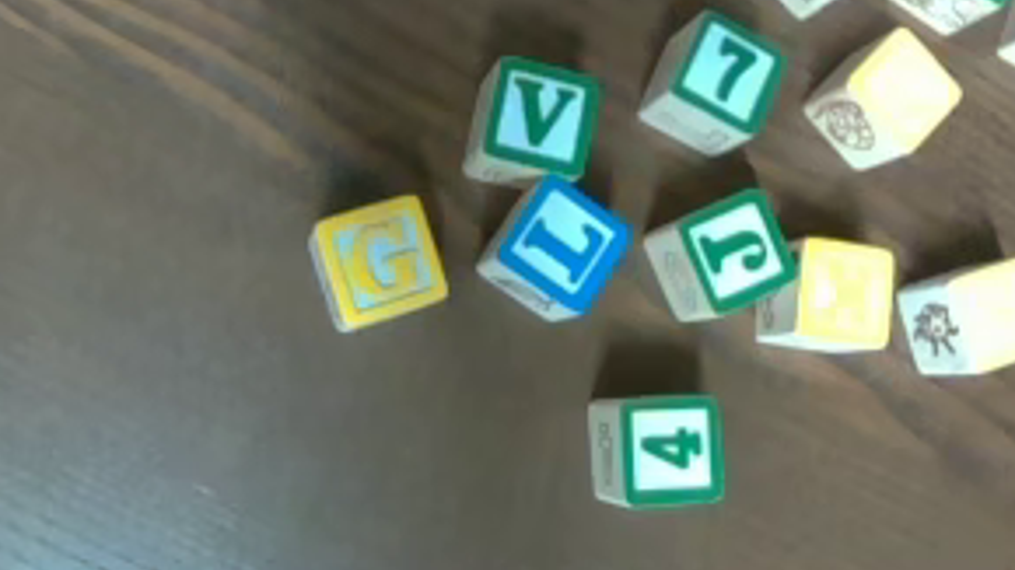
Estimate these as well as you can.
Tell me how wide the yellow cube at x=379, y=274 is. Reply in plain English.

The yellow cube at x=379, y=274 has a width of 0.033m.

Let's figure out how wide the block at x=887, y=99 is. Reply in plain English.

For the block at x=887, y=99, the width is 0.041m.

Before I pick it up, is the blue-lettered cube at x=551, y=260 wider than 0.08m? Reply YES or NO.

NO.

